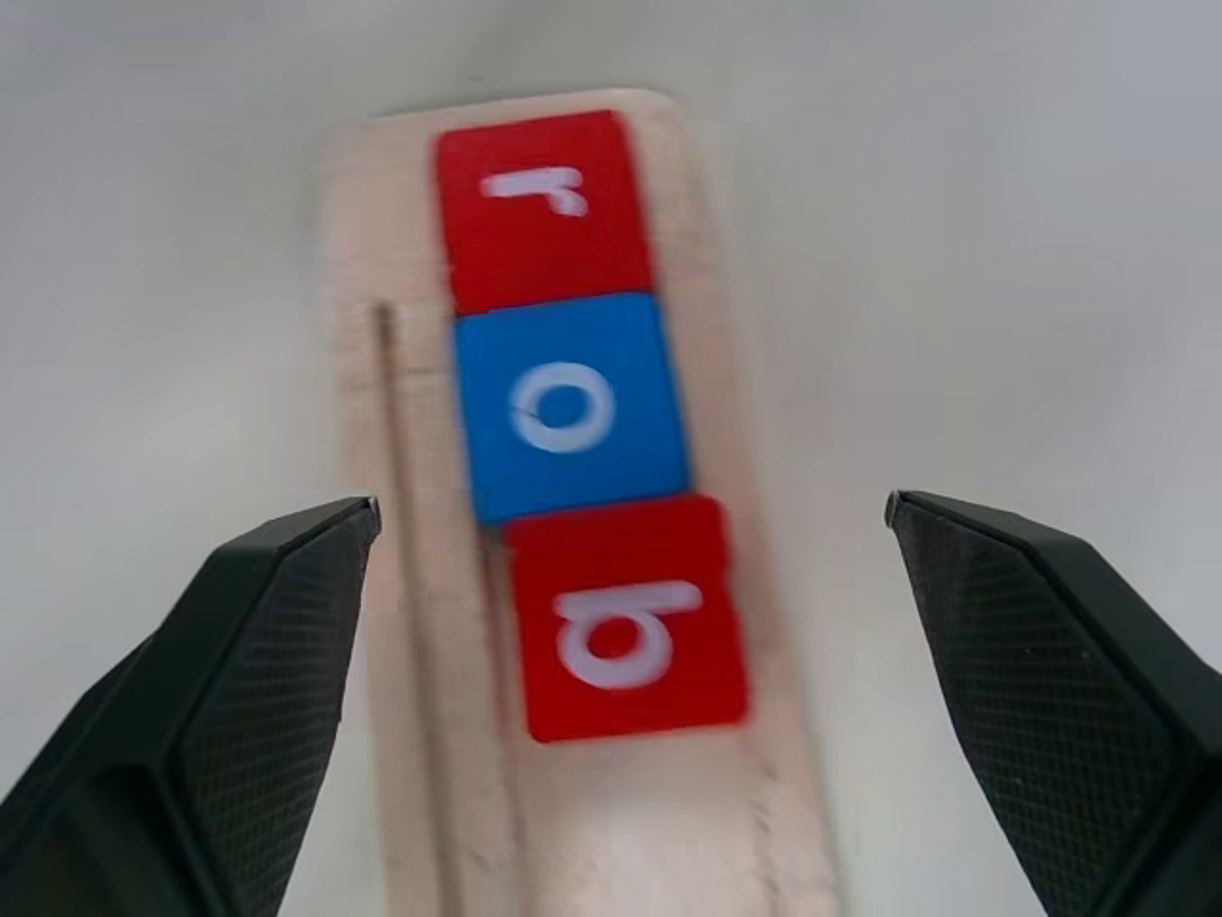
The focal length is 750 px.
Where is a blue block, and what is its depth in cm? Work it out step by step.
Position in the image: (569, 405)
Edge pixels: (465, 421), (674, 388)
Size in the image = sqrt((674 - 465)^2 + (421 - 388)^2) = 212 px
Actual size ≈ 3.2 cm
Depth = focal length * actual size / size in the image = 750 * 3.2 / 212 = 11.3 cm
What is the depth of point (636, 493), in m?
0.107
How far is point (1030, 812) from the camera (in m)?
0.072
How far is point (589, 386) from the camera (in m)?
0.112
